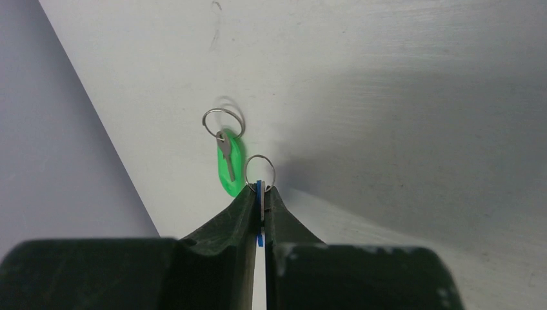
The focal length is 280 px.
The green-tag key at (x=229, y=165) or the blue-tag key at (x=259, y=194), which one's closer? the blue-tag key
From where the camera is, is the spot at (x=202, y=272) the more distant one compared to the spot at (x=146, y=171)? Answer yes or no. no
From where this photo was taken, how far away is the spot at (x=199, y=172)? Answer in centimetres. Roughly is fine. 21 cm
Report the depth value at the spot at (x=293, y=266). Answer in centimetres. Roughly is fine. 3 cm
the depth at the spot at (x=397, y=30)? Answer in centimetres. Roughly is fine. 9 cm
